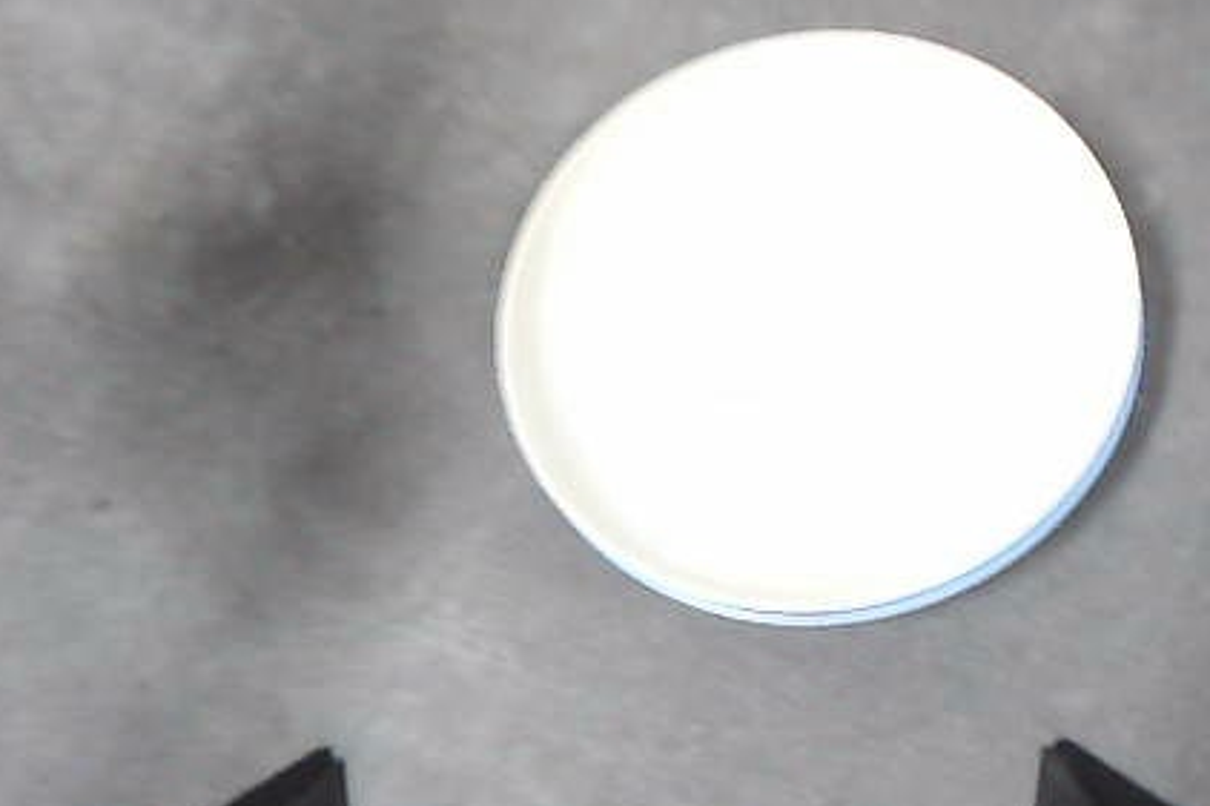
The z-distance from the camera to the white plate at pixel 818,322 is 17.1 in.
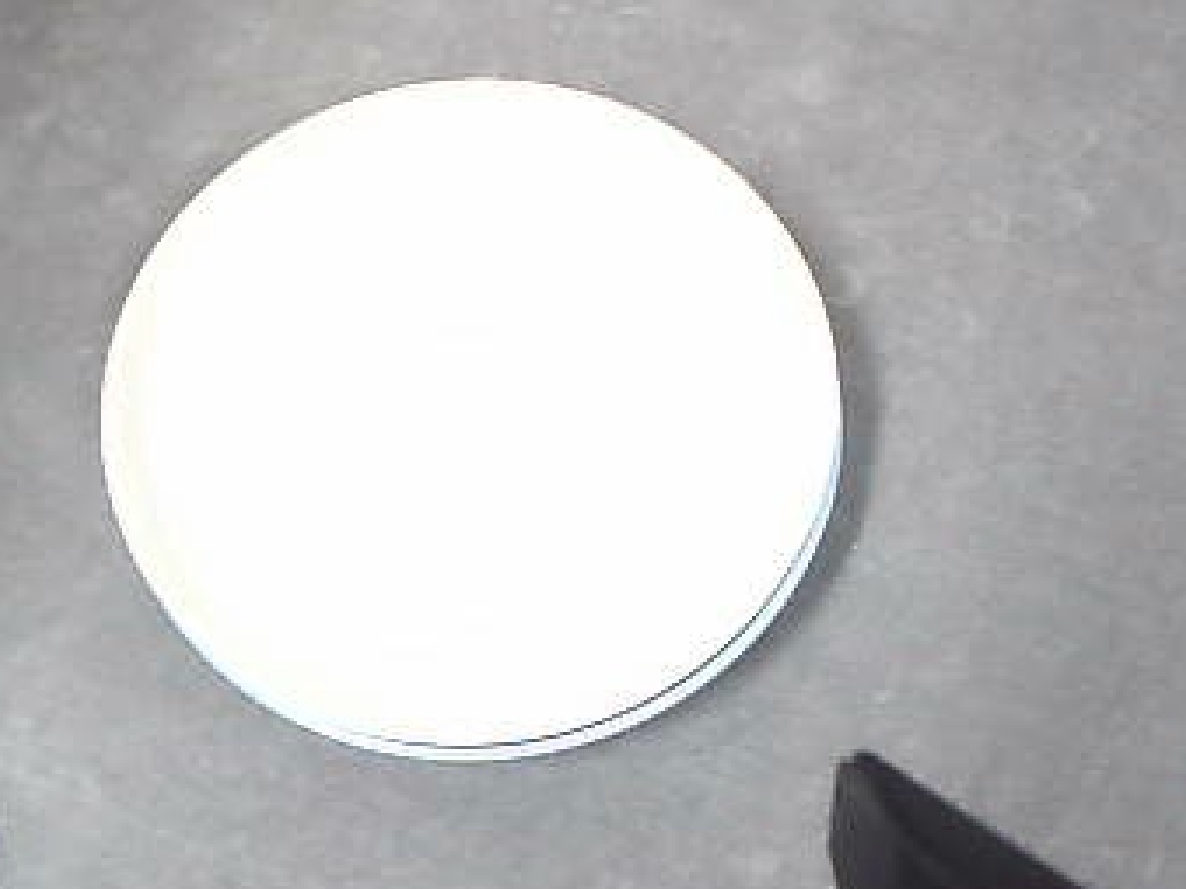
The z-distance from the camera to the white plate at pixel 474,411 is 18.1 in.
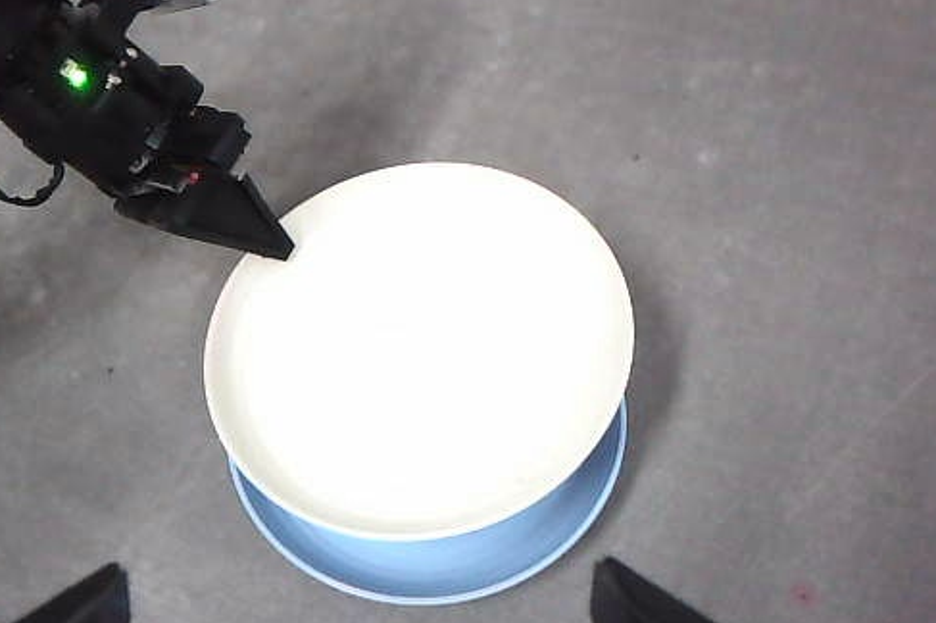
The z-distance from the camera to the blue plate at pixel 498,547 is 16.1 in.
